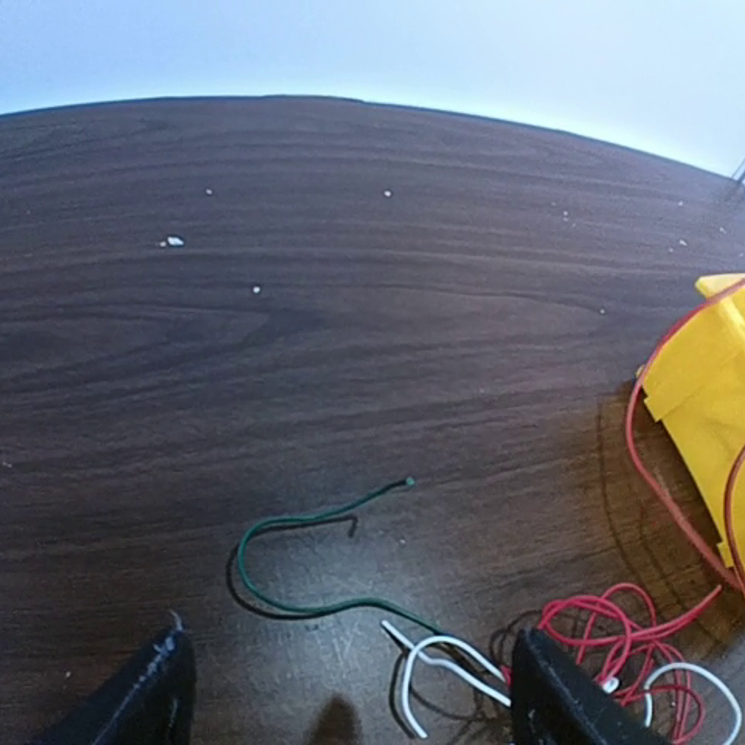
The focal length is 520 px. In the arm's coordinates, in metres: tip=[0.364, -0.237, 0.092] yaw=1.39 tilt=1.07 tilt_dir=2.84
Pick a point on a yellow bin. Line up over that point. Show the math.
Yellow bin: at (714, 381)
Going straight down, the gripper lands at: (302, 683)
Gap right in the picture: about 0.188 m
Gap up in the picture: about 0.118 m
Picture right, in the arm's axes = (cos(yaw), sin(yaw)) = (cos(1.39), sin(1.39)) = (0.180, 0.984)
Picture up, in the arm's axes = (-sin(yaw), cos(yaw)) = (-0.984, 0.180)
Move = gap right * picture right + gap up * picture up = 0.188 * (0.180, 0.984) + 0.118 * (-0.984, 0.180) = (-0.082, 0.206) m
Target = tip + move = (0.364, -0.237) + (-0.082, 0.206) = (0.282, -0.031) m
Distance to move = sqrt((-0.082)^2 + 0.206^2) = 0.222 m
Lined up before the move (within 0.02 m)? 0.222 >= 0.02, so no
